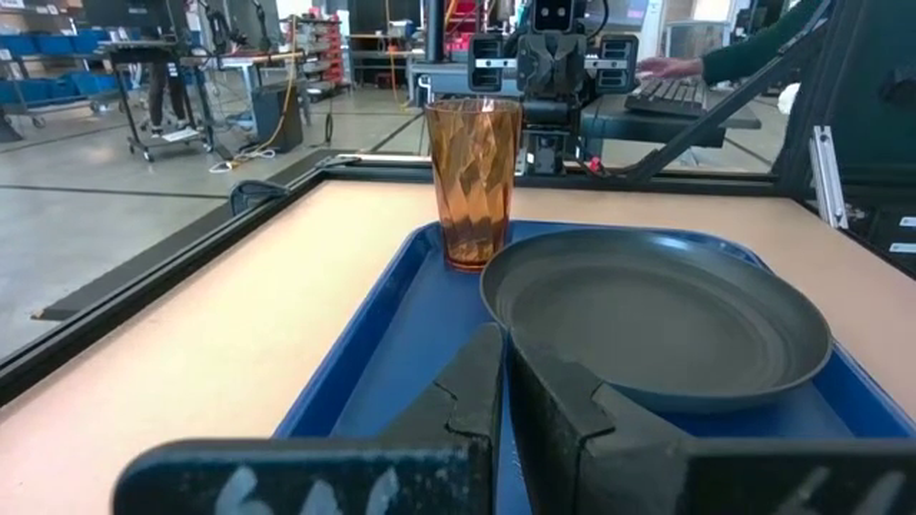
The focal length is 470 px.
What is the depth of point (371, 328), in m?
0.370
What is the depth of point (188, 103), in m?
4.291
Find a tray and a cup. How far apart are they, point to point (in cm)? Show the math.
Tray: pixel (421, 314), depth ≈ 41.1 cm
Cup: pixel (475, 123), depth ≈ 40.6 cm
Gap in the image plane ≈ 17.4 cm
Depth gap = 41.1 - 40.6 = 0.5 cm
Total distance = √(gap in the image plane² + depth gap²) = √(17.4² + 0.5²) = 17.4 cm
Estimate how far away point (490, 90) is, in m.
0.554
